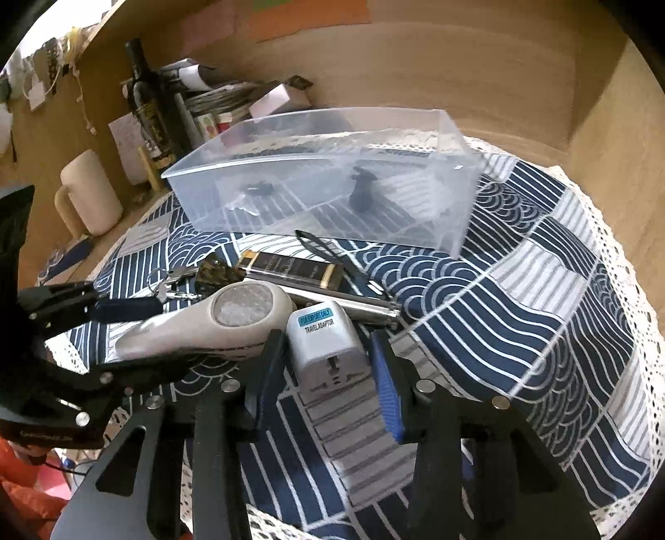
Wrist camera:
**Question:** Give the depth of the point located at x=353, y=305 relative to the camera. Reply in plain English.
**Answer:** The range from the camera to the point located at x=353, y=305 is 14.6 cm.

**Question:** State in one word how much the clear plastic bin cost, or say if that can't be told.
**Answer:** Unknown

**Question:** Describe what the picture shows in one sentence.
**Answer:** Black gripper jaws are held over a round table with a blue-and-white patterned, lace-edged cloth, where a white travel adaptor and other small items sit in front of a clear plastic bin, with a mug and a dark bottle further back.

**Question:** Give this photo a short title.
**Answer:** Gripper Over a Cluttered Patterned Cloth

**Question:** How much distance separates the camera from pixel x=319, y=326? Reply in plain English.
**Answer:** Looking through the camera, pixel x=319, y=326 is about 11.6 cm away.

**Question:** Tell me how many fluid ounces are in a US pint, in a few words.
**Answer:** 16 fluid ounces

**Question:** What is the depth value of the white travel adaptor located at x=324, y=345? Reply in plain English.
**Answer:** Along the camera's viewing axis, the white travel adaptor located at x=324, y=345 is 10.8 cm out.

